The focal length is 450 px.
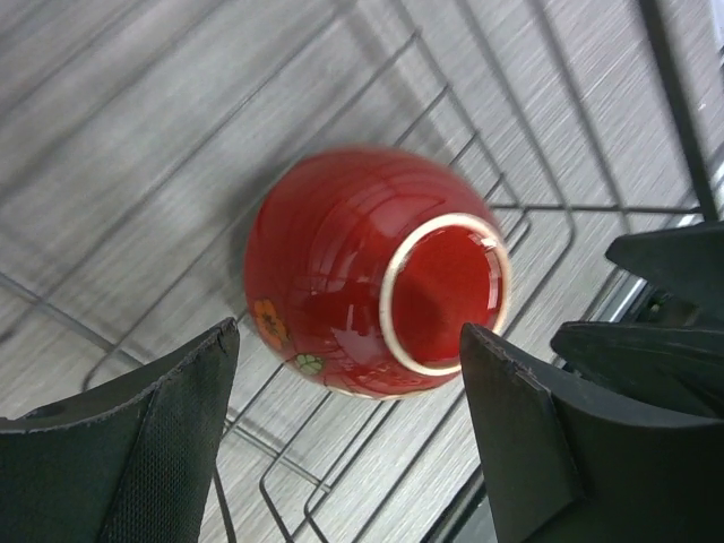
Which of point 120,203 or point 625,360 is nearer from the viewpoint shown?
point 625,360

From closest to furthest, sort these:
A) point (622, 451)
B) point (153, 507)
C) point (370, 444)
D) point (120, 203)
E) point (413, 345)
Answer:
point (622, 451) < point (153, 507) < point (413, 345) < point (120, 203) < point (370, 444)

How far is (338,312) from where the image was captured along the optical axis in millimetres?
150

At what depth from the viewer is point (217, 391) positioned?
0.123m

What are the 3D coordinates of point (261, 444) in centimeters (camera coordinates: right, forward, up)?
(-5.3, 23.0, -8.8)

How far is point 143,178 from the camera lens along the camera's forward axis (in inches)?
7.04

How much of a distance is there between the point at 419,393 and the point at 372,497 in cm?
14.2

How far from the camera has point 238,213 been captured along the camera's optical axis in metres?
0.201

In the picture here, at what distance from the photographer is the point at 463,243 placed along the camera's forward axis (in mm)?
157

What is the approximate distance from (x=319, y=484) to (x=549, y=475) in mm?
201

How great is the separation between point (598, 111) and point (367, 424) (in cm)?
27.2

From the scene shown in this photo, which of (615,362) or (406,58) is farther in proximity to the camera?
(406,58)

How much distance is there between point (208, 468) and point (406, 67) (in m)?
0.207

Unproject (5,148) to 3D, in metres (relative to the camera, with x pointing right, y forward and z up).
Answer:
(-0.126, 0.155, 0.044)

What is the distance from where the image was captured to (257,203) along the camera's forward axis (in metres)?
0.205

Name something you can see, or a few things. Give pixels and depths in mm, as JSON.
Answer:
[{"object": "bowl", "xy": [339, 272], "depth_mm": 148}]

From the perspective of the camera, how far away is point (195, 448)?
0.105m

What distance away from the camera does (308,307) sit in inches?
6.09
